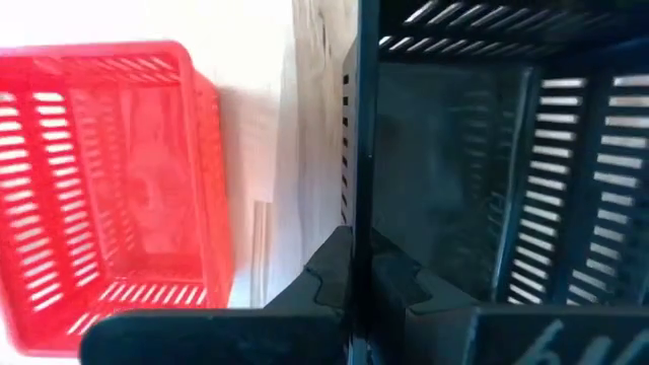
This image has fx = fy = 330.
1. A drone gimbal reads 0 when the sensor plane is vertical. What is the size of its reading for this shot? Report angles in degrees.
76
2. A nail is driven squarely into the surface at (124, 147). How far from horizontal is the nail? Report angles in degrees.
88
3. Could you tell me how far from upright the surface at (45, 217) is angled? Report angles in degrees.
9
